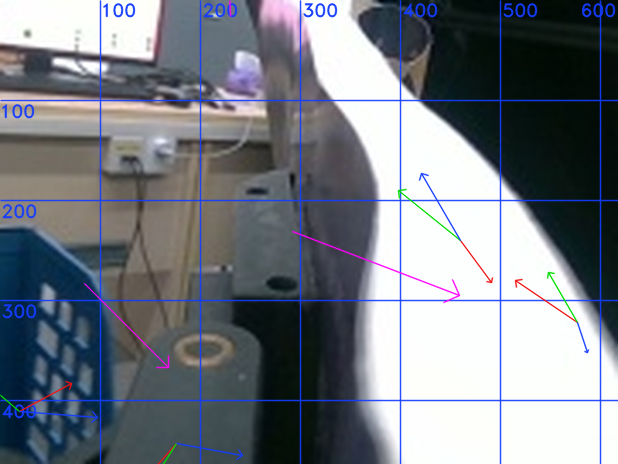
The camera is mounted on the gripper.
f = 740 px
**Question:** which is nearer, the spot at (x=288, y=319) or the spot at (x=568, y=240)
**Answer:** The spot at (x=288, y=319)

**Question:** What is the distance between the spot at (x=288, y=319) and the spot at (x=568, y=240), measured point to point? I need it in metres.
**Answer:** 1.50 metres

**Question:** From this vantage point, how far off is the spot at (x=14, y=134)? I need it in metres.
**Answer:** 1.52 metres

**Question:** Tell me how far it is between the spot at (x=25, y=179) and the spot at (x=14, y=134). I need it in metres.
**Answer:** 0.10 metres

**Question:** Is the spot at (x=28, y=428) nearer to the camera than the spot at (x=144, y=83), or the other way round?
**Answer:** The spot at (x=28, y=428)

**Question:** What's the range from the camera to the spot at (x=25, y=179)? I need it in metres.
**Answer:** 1.57 metres

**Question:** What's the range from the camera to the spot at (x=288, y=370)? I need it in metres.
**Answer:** 0.09 metres

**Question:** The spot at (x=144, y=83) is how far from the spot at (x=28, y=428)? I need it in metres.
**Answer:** 1.75 metres

